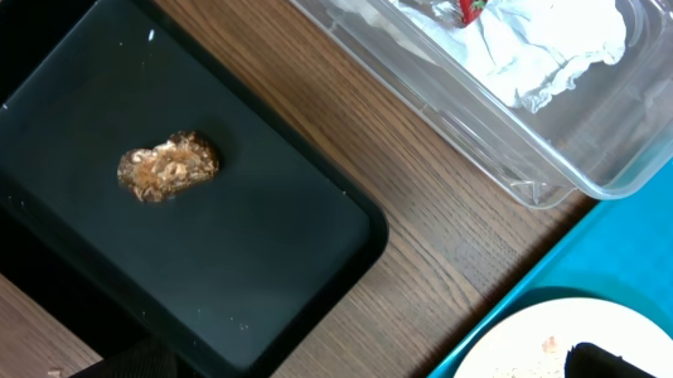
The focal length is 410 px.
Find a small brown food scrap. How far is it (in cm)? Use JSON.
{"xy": [161, 170], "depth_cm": 26.6}
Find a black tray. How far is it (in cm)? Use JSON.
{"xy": [214, 270], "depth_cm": 29.4}
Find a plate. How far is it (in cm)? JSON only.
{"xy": [514, 359], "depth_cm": 29.6}
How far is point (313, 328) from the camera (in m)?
0.289
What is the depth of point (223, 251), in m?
0.293
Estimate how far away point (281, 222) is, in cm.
29.4
